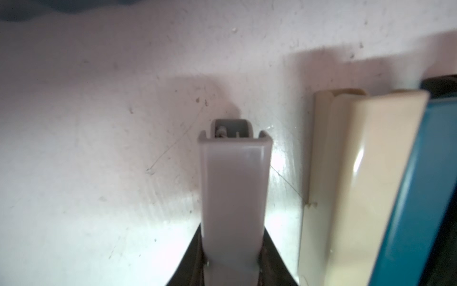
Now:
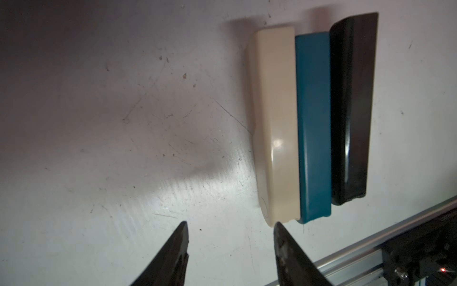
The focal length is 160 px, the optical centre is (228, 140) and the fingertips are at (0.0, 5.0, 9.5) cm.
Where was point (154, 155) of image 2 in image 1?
[180, 210]
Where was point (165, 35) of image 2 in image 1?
[206, 70]
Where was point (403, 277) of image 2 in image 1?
out of view
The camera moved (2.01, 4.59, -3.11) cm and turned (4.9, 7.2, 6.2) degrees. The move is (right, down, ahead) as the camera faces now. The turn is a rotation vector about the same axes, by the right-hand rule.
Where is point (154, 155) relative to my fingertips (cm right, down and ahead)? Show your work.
Same point in image 1: (180, 210)
Lens distortion: small
With the camera's turn undone = (180, 210) rotated by (-4.9, -7.2, -6.2) degrees = (164, 237)
Shift in y = 237 - 155 = 82 px
Pixels from centre = 237 - 140 = 97 px
Depth = (focal length · move down - pixels from centre · move ahead) / shift = (160 · 4.59 - 97 · (-3.11)) / 82 = (734.4 - (-301.67)) / 82 = 1036.07 / 82 = 12.6 cm
Right of the camera ≈ -5.9 cm
Down from the camera ≈ 1.0 cm
From the fingertips = (right, down, depth) - fingertips = (-5.9, 1.0, 12.6) - (0.0, 5.0, 9.5) = (-5.9, -4.0, 3.1) cm
Would closing now pinch that exact spot? no
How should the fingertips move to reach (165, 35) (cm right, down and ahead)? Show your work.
Same point in image 1: (206, 70)
Lens distortion: small
With the camera's turn undone = (206, 70) rotated by (-4.9, -7.2, -6.2) degrees = (179, 88)
Shift in y = 88 - 35 = 53 px
Pixels from centre = 88 - 140 = -52 px
Depth = (focal length · move down - pixels from centre · move ahead) / shift = (160 · 4.59 - (-52) · (-3.11)) / 53 = (734.4 - 161.72) / 53 = 572.68 / 53 = 10.8 cm
Right of the camera ≈ -4.3 cm
Down from the camera ≈ -6.7 cm
From the fingertips = (right, down, depth) - fingertips = (-4.3, -6.7, 10.8) - (0.0, 5.0, 9.5) = (-4.3, -11.7, 1.3) cm
Would closing now pinch that exact spot? no
